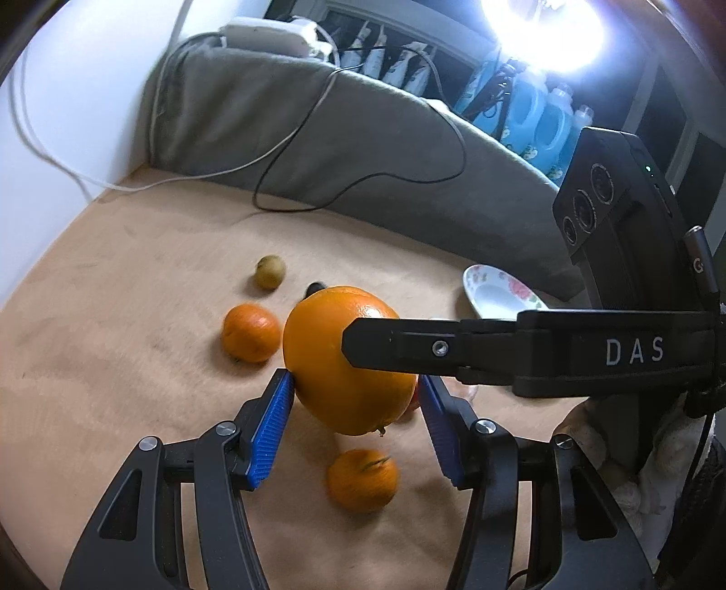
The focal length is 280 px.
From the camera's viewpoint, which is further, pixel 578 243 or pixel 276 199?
pixel 276 199

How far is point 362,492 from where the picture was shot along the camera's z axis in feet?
0.368

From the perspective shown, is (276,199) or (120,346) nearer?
(120,346)

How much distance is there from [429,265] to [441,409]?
295mm

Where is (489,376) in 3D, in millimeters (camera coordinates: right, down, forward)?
(36, 20, 68)

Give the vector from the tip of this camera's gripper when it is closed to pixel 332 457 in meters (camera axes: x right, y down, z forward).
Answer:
(-0.014, 0.057, 0.015)

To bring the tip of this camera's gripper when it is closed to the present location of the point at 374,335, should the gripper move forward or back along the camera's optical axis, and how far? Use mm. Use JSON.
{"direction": "back", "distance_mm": 35}

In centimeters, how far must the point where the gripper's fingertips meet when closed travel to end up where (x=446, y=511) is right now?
11.5

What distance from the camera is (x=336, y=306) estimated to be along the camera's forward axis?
0.406 feet

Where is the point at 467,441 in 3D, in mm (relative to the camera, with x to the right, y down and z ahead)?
(33, 42, 71)

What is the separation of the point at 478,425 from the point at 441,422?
0.049 feet

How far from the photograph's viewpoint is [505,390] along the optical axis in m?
0.242

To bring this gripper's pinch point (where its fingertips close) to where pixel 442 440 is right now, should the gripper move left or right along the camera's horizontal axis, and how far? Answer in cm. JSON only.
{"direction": "right", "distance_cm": 2.9}

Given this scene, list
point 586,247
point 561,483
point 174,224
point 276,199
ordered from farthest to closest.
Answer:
point 276,199, point 174,224, point 586,247, point 561,483

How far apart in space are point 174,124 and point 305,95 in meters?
0.180

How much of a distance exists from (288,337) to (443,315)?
0.696 feet

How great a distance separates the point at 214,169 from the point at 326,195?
0.536 ft

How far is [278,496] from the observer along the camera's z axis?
11.7cm

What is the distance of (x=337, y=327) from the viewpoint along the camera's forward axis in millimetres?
117

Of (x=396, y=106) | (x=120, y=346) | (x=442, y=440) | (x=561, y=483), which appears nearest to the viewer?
(x=561, y=483)

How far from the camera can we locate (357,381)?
0.107 meters

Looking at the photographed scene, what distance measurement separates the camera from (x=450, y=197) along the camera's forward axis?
0.359 metres

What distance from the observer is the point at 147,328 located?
15.3 cm

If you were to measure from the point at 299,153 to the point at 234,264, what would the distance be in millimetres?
181

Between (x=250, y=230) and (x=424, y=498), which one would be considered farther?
(x=250, y=230)

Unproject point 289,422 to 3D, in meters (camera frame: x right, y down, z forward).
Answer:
(-0.041, 0.072, 0.153)

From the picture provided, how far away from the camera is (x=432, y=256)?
15.17 inches
